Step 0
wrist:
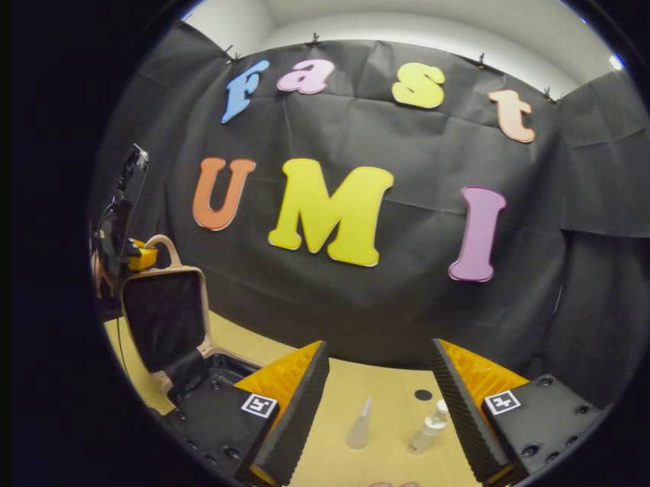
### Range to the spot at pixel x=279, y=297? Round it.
It's about 0.82 m away.

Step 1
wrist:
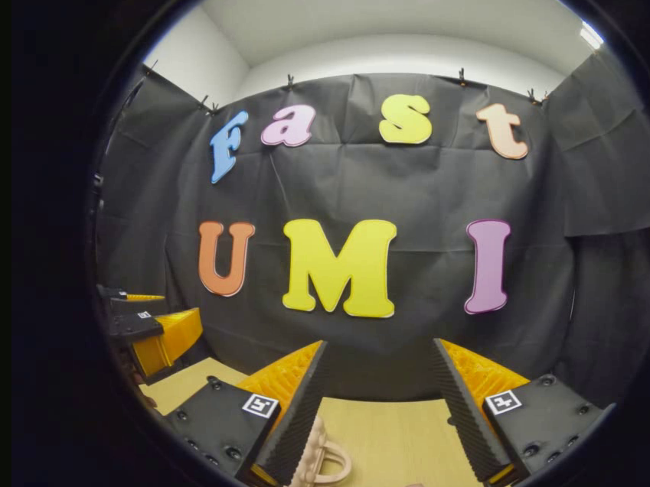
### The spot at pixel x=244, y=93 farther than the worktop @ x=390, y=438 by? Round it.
by 0.55 m

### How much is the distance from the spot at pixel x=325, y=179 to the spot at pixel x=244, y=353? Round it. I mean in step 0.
About 0.68 m, straight-line.

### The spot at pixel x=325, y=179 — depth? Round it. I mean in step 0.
I'd estimate 0.74 m.

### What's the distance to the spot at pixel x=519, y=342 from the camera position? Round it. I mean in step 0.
The depth is 0.62 m.

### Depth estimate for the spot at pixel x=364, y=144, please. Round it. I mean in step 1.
Maybe 0.73 m.

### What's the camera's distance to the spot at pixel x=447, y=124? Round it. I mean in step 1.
I'd estimate 0.69 m.

